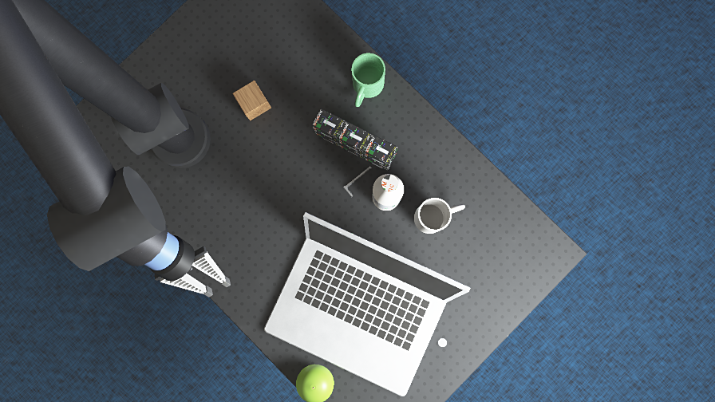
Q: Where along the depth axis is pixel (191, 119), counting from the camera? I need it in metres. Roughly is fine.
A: Depth: 1.3 metres.
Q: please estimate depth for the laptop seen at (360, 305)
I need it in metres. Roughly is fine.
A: Roughly 1.3 metres from the viewpoint.
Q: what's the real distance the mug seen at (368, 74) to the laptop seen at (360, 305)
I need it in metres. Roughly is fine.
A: approx 0.5 metres
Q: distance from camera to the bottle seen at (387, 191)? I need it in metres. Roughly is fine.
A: I'd say 1.1 metres.
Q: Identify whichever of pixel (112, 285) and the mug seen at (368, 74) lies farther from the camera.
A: It's pixel (112, 285).
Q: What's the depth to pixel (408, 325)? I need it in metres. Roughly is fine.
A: It's about 1.3 metres away.
